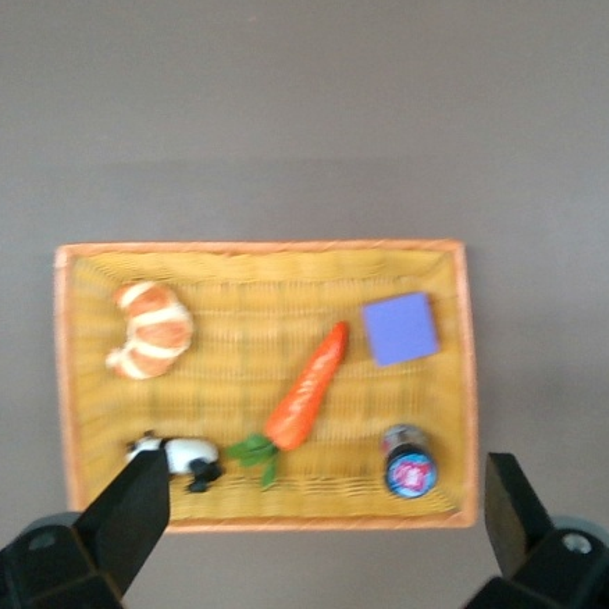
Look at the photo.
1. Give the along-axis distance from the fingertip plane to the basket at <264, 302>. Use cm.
42.0 cm
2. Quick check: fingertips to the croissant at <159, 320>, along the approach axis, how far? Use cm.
36.8 cm
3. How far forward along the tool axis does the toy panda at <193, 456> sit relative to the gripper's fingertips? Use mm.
375 mm
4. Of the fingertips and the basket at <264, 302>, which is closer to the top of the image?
the basket at <264, 302>
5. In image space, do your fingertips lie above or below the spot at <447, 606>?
above
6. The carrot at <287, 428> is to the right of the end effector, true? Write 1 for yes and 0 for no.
0
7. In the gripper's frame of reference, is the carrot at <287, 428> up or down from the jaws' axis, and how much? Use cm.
down: 12.1 cm
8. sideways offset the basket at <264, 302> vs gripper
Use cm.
left: 9.4 cm
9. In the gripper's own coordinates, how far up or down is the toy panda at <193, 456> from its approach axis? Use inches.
down: 6.0 in
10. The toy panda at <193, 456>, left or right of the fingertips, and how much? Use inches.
left: 6.3 in
